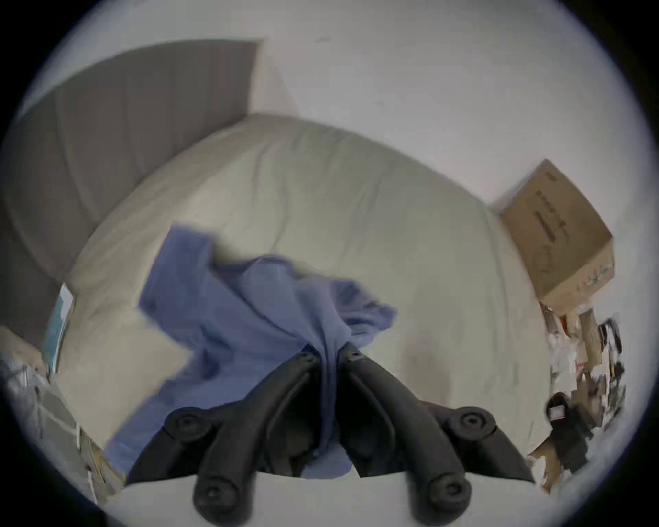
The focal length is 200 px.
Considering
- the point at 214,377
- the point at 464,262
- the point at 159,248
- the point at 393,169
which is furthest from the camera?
the point at 393,169

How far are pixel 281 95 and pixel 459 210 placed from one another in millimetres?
886

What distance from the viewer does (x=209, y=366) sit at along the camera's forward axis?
0.618 feet

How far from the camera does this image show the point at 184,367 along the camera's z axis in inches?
7.02

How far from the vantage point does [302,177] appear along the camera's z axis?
0.446 m

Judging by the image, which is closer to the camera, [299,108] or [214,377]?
[214,377]

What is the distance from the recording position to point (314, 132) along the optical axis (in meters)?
0.659

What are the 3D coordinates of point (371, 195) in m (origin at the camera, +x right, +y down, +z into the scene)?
(0.106, -0.176, 0.474)

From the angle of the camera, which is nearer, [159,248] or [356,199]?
[159,248]

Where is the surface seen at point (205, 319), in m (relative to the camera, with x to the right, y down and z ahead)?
(-0.159, 0.071, 0.211)

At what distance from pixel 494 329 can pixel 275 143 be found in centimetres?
79.7

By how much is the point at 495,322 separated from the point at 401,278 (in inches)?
11.77

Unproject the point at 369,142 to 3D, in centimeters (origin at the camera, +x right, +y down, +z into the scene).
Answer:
(17.5, -53.6, 74.1)

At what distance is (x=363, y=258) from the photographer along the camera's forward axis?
1.142 feet

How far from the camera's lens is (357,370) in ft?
0.247

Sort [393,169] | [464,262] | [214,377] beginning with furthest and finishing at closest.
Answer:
[393,169] > [464,262] > [214,377]

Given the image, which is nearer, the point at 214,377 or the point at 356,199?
the point at 214,377

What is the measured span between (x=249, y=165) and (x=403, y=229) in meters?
0.410

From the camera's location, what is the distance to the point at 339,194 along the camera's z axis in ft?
1.448

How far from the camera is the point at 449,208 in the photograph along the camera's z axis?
584mm

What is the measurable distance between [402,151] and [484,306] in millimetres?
747

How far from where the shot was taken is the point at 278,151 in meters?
0.502

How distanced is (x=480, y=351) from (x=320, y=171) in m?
0.572
